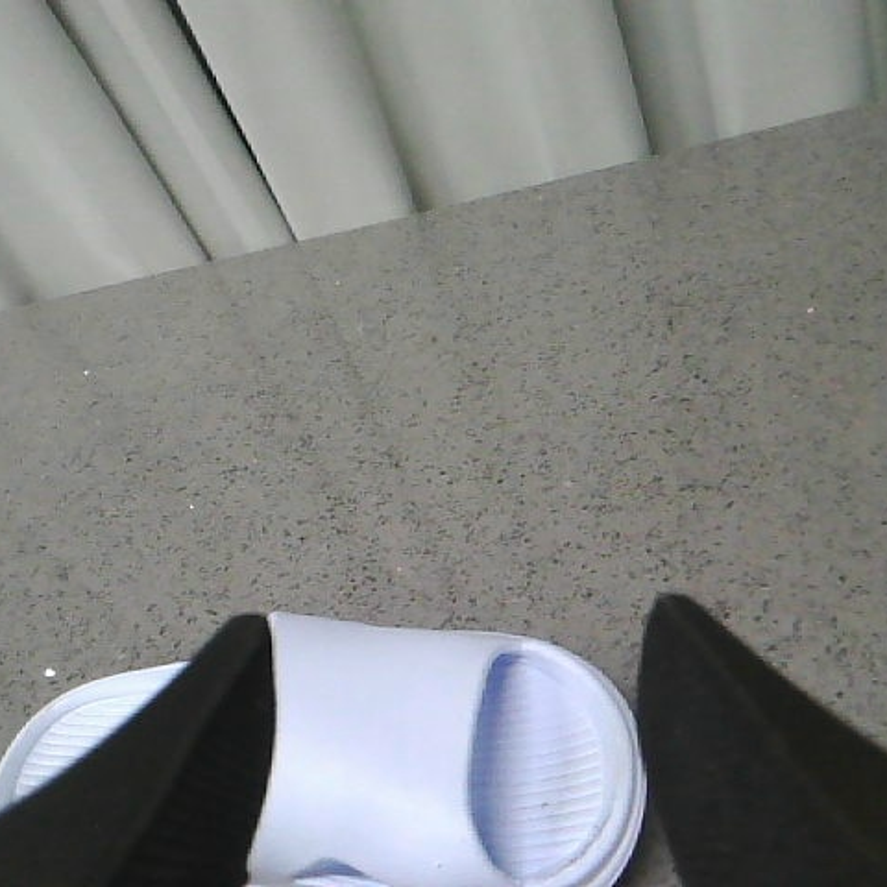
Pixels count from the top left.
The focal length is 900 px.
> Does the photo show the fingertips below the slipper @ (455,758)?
no
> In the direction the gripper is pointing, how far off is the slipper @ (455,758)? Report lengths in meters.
0.120
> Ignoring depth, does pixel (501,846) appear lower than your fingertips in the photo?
yes
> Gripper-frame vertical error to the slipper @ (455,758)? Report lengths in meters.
down by 0.117
